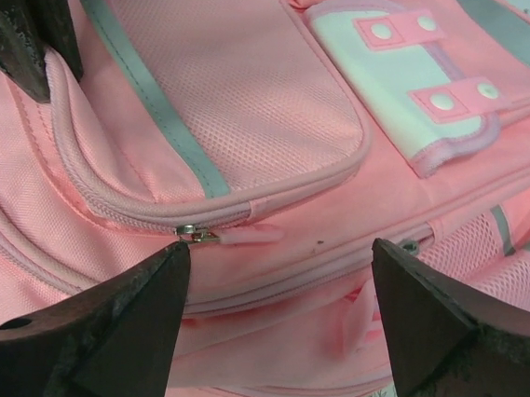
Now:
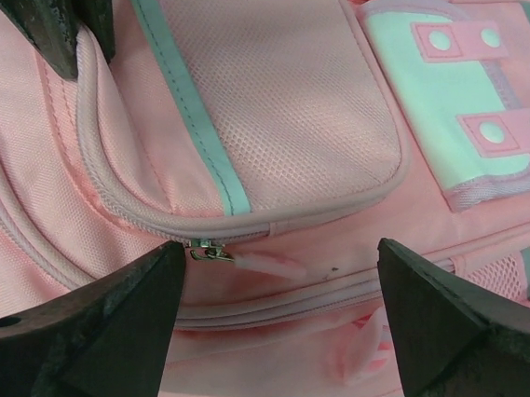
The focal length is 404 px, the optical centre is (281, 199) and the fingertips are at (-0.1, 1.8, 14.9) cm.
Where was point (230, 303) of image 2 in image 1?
[225, 286]
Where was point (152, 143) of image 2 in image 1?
[128, 146]
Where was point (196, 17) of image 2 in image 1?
[156, 36]
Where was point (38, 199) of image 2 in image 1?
[25, 211]
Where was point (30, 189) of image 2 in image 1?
[15, 203]
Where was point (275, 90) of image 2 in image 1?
[237, 91]
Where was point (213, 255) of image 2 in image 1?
[199, 238]
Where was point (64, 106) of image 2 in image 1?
[41, 125]
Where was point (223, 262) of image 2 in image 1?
[209, 243]
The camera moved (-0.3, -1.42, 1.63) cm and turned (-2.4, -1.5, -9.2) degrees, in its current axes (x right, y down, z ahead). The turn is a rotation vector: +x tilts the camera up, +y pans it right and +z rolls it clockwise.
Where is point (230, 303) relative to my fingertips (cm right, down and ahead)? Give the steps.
Same point in image 1: (225, 286)
Lens distortion: small
With the camera's turn undone = (225, 286) rotated by (2.4, 1.5, 9.2) degrees = (224, 259)
Shift in y = 259 - 303 = -44 px
Pixels from centre = 259 - 199 = 60 px
Depth = (focal length * move down - pixels from centre * move ahead) / shift = (404 * (-1.42) - 60 * 1.63) / (-44) = (-573.68 - 97.8) / (-44) = -671.48 / (-44) = 15.3 cm
Right of the camera = (x - centre x) * depth / focal length = (230 - 281) * 15.3 / 404 = -1.9 cm
Down from the camera = (y - centre y) * depth / focal length = (303 - 199) * 15.3 / 404 = 3.9 cm
Offset = (right, down, depth) - fingertips = (-1.9, 3.9, 15.3) - (-0.1, 1.8, 14.9) = (-1.8, 2.1, 0.4) cm
Would closing now pinch that exact spot? maybe
